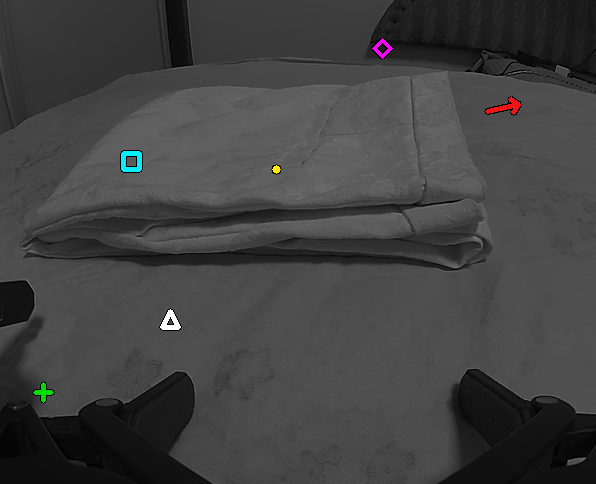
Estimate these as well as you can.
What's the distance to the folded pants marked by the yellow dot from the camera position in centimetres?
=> About 25.9 cm.
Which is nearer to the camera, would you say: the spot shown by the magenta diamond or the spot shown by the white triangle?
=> The spot shown by the white triangle is closer to the camera.
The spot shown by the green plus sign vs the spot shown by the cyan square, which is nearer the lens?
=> It's the spot shown by the green plus sign.
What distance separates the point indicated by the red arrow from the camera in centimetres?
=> Looks like 46.8 cm.
